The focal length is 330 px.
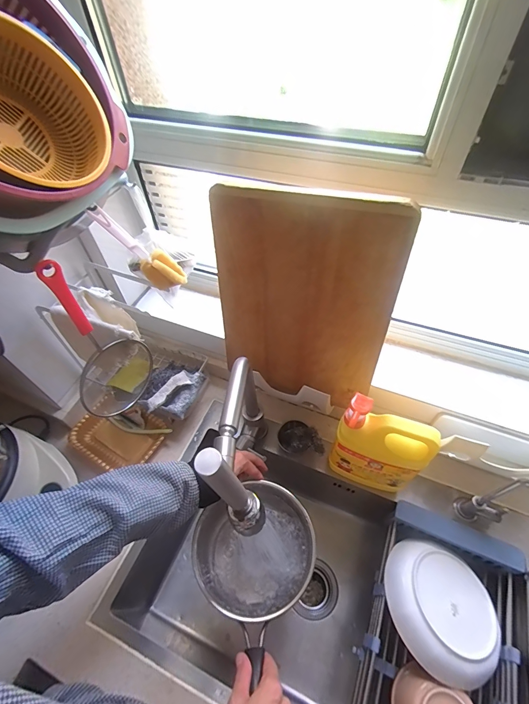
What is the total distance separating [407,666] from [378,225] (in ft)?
2.309

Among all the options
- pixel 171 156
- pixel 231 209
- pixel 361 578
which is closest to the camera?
pixel 231 209

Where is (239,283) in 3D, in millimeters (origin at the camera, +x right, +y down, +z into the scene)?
(-42, -117, 566)

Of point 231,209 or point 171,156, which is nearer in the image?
point 231,209

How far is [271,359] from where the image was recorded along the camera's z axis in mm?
655

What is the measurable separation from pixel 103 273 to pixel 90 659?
26.78 inches

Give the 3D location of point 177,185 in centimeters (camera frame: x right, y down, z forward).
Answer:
(-18.4, -35.3, 70.1)

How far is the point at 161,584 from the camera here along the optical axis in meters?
0.742

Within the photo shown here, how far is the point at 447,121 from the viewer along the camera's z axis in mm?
401

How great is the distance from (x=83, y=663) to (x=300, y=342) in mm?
624

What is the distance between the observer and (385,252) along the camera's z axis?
0.443m

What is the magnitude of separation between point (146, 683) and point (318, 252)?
0.697 meters

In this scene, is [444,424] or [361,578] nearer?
[444,424]

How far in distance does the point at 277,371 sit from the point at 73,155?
466 mm

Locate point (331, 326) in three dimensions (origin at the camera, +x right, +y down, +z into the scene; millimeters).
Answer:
(111, -43, 556)

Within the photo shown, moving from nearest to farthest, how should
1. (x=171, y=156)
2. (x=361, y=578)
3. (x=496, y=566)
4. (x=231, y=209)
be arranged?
(x=231, y=209) < (x=171, y=156) < (x=496, y=566) < (x=361, y=578)

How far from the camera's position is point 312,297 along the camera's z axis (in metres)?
0.533

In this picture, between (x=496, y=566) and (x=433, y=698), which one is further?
(x=496, y=566)

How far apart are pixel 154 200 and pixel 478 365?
74.9cm

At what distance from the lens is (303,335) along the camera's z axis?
1.938 feet

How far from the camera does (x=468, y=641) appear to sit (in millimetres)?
516

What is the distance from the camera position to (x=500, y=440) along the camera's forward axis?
0.585 metres

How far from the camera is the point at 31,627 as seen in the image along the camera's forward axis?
55.2 cm
